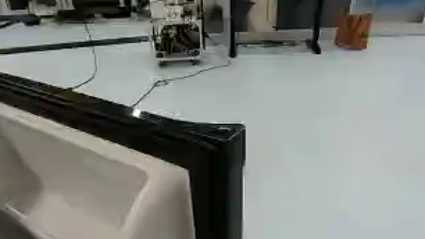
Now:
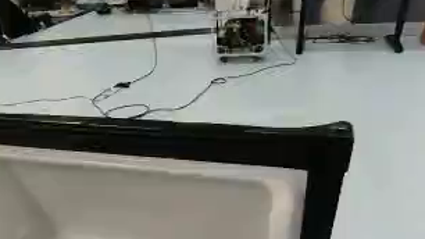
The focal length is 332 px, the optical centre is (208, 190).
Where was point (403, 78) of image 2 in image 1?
[321, 75]
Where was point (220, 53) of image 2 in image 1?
[159, 58]
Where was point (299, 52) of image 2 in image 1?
[232, 55]
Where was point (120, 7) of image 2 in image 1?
[49, 18]
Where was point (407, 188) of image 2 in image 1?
[336, 160]
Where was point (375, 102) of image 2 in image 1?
[303, 94]
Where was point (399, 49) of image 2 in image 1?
[317, 50]
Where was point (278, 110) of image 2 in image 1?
[219, 106]
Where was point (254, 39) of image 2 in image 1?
[191, 44]
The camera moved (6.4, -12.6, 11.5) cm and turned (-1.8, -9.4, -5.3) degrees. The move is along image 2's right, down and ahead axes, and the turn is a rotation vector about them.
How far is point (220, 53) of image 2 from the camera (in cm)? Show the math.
Match in image 1: (159, 58)
Lens distortion: small
Without the rotation = (159, 58) rotated by (1.8, 9.4, 5.3) degrees = (226, 45)
Parallax in y = 45 − 53 = -8 px, too small to triangulate
Depth by eye ≈ 313.0 cm
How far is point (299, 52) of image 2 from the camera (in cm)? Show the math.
Match in image 1: (232, 55)
Lens distortion: small
Without the rotation = (232, 55) rotated by (1.8, 9.4, 5.3) degrees = (302, 44)
Parallax in y = 44 − 52 = -8 px, too small to triangulate
Depth by eye ≈ 321.8 cm
